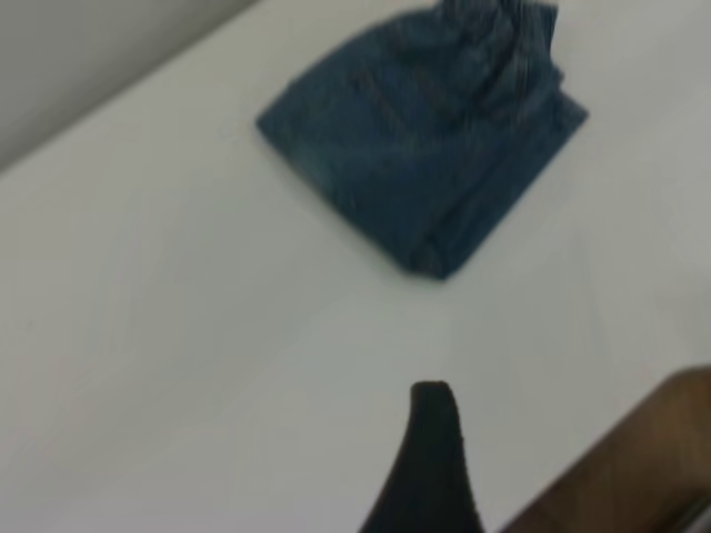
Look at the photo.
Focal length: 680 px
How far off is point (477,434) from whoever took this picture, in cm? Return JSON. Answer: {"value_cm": 49.5}
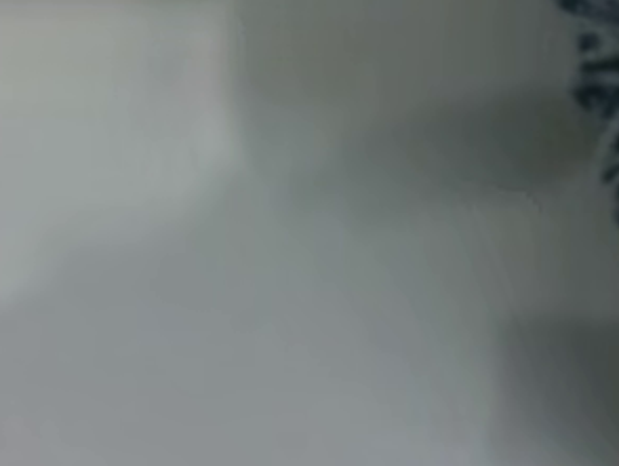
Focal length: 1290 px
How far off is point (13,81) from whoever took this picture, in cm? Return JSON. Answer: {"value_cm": 13.1}
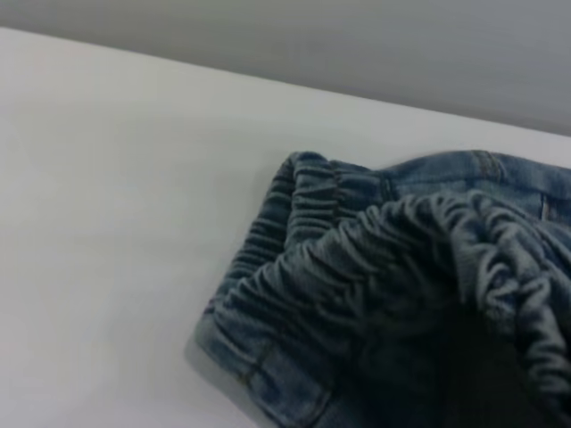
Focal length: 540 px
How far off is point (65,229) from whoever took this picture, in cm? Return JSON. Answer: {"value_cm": 18.3}
